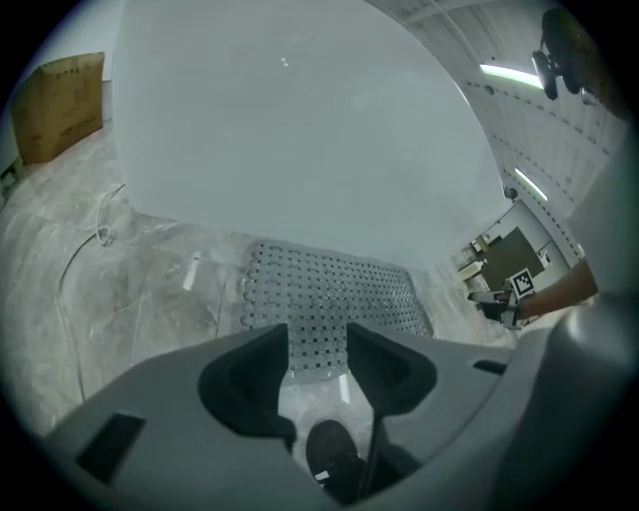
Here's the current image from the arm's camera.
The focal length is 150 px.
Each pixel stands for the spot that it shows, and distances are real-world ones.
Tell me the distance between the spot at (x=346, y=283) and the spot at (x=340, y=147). 15.3 inches
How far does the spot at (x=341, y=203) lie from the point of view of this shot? 15.6 inches
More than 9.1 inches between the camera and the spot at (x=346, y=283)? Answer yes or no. Yes
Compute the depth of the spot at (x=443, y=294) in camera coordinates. 30.0 inches
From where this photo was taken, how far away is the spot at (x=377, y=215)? 17.6 inches
